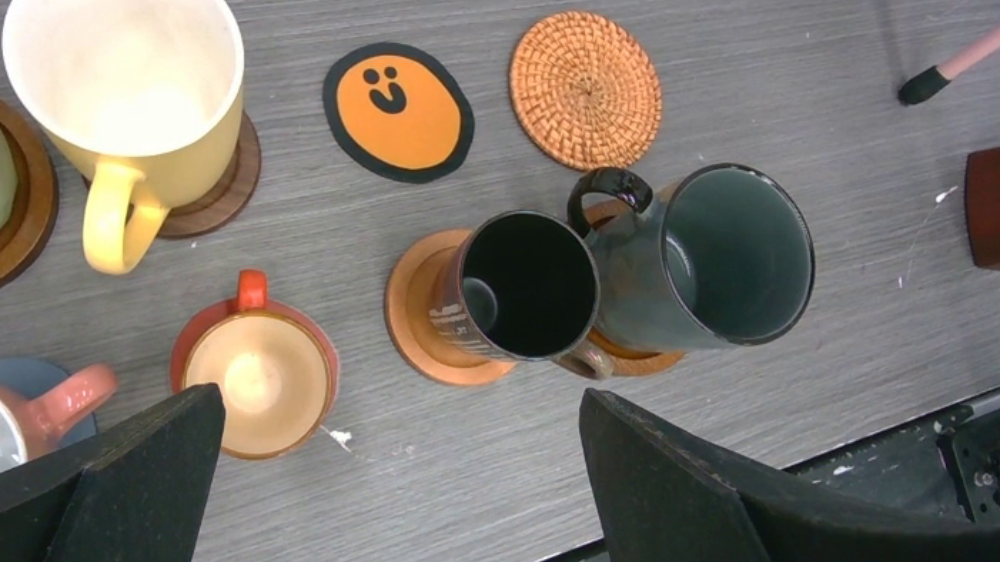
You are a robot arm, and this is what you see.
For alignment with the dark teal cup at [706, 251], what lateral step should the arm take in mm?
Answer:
180 mm to the right.
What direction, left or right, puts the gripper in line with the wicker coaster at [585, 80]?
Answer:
Right.
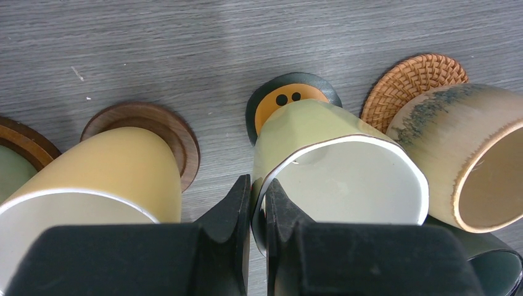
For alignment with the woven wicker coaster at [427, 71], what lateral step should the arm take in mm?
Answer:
145 mm to the right.
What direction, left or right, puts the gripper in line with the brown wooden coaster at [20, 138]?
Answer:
Left.
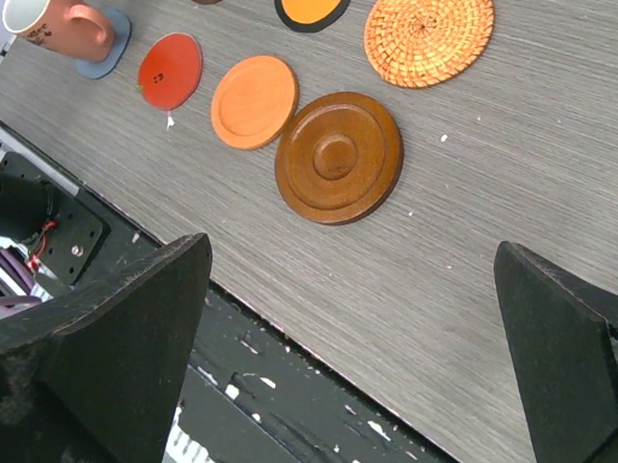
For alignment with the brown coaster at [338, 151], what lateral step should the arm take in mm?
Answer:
13 mm to the left.
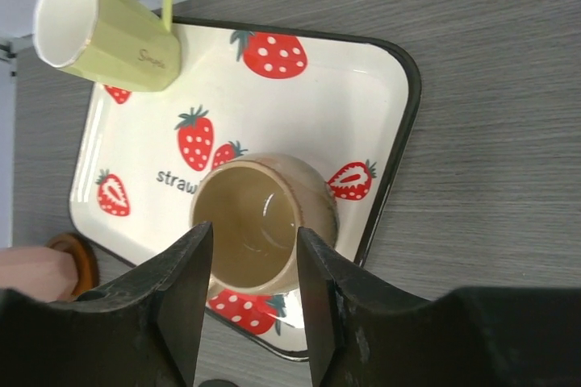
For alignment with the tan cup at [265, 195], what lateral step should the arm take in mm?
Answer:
8 mm to the right.
